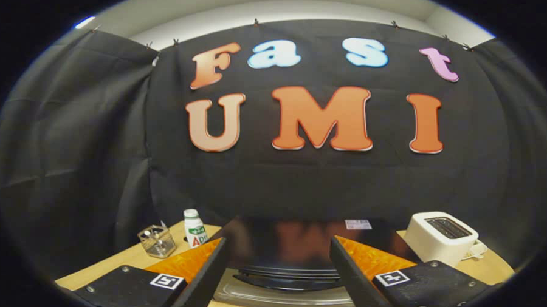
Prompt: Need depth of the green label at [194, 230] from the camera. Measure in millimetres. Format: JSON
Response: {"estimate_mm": 428}

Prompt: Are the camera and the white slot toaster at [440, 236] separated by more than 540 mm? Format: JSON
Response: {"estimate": false}

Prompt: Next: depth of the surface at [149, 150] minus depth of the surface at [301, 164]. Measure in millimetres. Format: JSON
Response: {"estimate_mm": 185}

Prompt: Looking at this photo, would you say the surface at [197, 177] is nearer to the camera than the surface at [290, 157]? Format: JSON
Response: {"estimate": false}

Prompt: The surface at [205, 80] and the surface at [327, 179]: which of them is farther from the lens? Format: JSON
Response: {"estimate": "surface at [205, 80]"}

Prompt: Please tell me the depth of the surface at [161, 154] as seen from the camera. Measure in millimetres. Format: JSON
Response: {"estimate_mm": 848}

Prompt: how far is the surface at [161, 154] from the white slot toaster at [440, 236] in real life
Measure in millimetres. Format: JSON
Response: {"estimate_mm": 1077}

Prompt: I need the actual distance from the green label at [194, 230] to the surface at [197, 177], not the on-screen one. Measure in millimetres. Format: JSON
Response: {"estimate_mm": 406}

